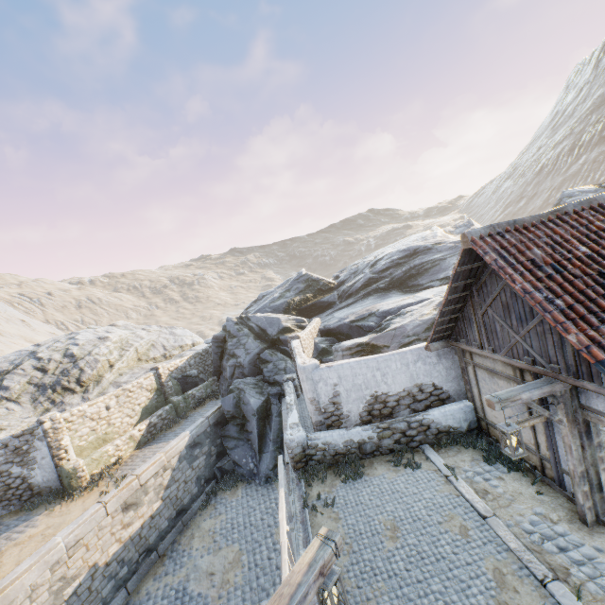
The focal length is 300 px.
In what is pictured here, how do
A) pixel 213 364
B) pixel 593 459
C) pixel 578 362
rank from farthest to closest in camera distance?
pixel 213 364, pixel 593 459, pixel 578 362

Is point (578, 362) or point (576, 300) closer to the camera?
point (576, 300)

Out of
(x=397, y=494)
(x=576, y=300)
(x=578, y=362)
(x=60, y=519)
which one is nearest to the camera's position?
(x=576, y=300)

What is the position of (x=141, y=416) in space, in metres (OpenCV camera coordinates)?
(-8.82, 6.24, 16.56)

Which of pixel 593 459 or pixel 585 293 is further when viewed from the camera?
pixel 593 459

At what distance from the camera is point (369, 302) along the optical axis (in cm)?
2136

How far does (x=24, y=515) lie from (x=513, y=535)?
16.3m

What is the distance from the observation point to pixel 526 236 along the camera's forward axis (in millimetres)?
5809

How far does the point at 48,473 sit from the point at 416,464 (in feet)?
47.6

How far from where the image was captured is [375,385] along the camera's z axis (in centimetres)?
985

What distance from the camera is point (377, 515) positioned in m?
7.35

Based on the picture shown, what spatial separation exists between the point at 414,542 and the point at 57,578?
10773 millimetres

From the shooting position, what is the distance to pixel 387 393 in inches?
388

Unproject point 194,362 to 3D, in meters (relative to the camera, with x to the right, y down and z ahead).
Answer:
(-7.55, 4.19, 21.11)

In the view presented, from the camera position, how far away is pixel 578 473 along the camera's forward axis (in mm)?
5707

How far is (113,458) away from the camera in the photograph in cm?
1392

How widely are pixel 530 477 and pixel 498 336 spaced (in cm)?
360

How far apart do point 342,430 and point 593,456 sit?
5971 millimetres

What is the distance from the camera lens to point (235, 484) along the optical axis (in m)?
15.4

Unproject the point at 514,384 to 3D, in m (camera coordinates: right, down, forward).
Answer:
(5.04, 1.94, 7.18)

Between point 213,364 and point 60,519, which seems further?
point 213,364

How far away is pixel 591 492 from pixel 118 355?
2591cm

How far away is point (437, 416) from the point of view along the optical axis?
366 inches
